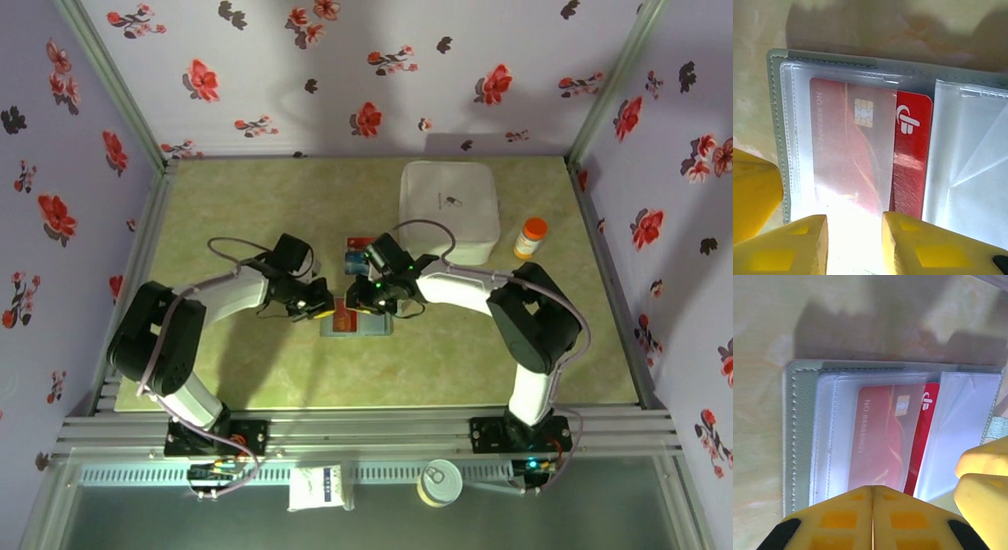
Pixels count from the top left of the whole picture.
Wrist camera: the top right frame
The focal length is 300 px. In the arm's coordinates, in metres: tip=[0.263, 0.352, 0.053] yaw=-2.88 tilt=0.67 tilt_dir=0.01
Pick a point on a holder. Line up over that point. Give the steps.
Holder: pixel (777, 118)
Where the gripper would land: (901, 187)
Gap right in the picture ≈ -0.073 m
Gap up in the picture ≈ 0.015 m
Picture right, in the arm's axes = (cos(yaw), sin(yaw)) = (cos(-2.88), sin(-2.88)) = (-0.966, -0.259)
Picture up, in the arm's axes = (-sin(yaw), cos(yaw)) = (0.259, -0.966)
Move = gap right · picture right + gap up · picture up = -0.073 · (-0.966, -0.259) + 0.015 · (0.259, -0.966) = (0.074, 0.004) m
New position = tip + move = (0.263, 0.352) + (0.074, 0.004) = (0.337, 0.356) m
Distance to move = √(0.074² + 0.004²) = 0.074 m
Lined up before moving (within 0.02 m)? 0.074 ≥ 0.02, so no
